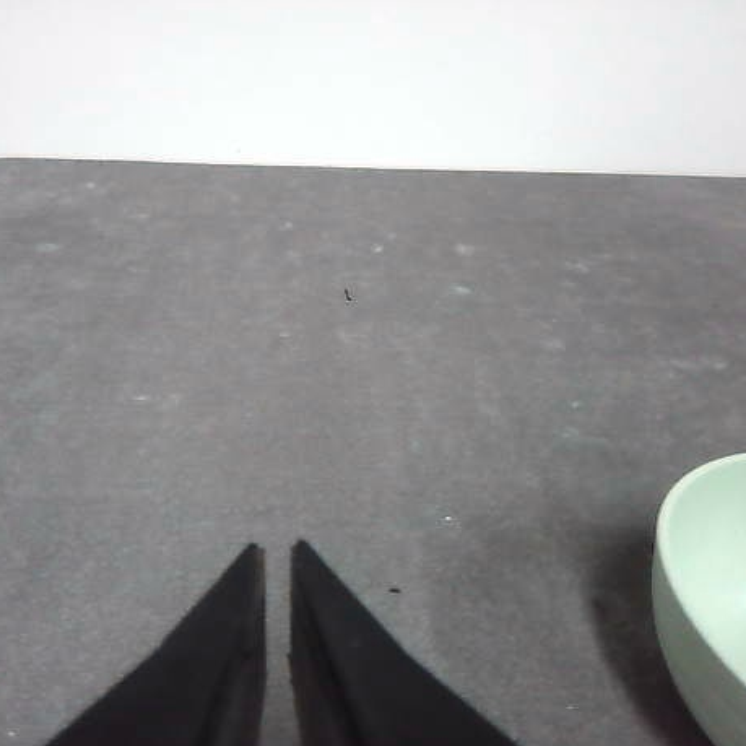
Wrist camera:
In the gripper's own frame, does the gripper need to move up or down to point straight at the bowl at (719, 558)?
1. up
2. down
2.
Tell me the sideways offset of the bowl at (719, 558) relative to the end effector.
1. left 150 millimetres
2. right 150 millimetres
2.
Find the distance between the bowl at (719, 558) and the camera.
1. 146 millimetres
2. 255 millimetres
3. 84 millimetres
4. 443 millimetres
2.
